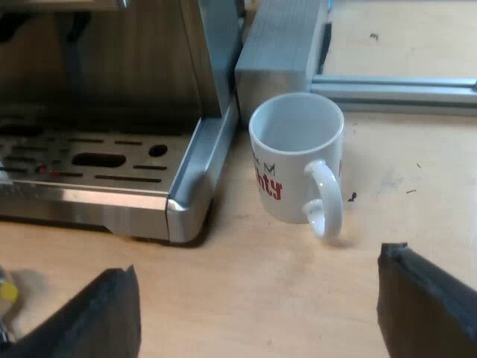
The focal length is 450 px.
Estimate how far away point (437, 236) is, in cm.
40.6
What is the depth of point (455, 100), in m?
0.493
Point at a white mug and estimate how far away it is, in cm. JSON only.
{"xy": [298, 160], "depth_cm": 36.9}
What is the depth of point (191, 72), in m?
0.441
